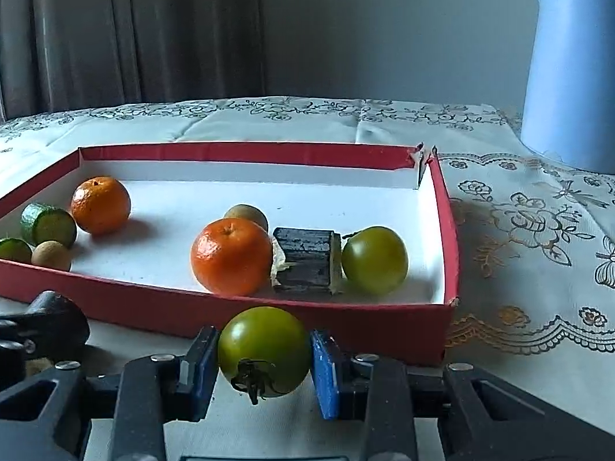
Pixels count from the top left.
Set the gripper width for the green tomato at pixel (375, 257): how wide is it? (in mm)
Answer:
34mm wide.
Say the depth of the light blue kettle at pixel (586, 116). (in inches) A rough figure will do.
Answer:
14in from the camera.
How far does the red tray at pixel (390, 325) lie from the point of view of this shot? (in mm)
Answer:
Its depth is about 169mm.
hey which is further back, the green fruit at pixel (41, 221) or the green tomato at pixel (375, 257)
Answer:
The green fruit, it's more distant.
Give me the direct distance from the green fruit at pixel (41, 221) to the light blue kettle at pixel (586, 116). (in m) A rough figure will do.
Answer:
I get 0.51m.
